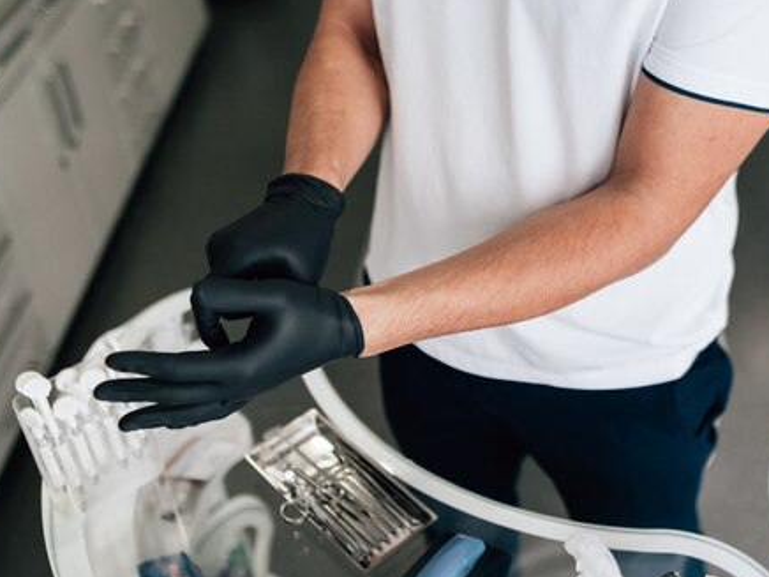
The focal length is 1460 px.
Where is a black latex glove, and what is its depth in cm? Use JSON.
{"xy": [242, 362], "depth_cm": 109.9}
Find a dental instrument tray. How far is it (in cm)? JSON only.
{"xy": [337, 489], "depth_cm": 131.5}
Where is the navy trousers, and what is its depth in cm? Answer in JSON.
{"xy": [565, 438], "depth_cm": 141.7}
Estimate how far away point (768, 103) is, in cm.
114.5
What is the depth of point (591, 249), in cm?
120.0
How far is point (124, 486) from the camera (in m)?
1.291
